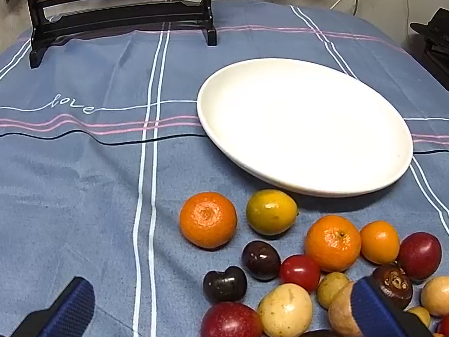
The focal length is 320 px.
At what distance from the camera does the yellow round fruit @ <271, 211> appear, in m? Looks like 0.247 m.
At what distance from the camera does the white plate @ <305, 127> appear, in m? Looks like 0.364 m.
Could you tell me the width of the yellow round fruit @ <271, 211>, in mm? 42 mm or so.
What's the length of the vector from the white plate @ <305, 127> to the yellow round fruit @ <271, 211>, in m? approx 0.160 m
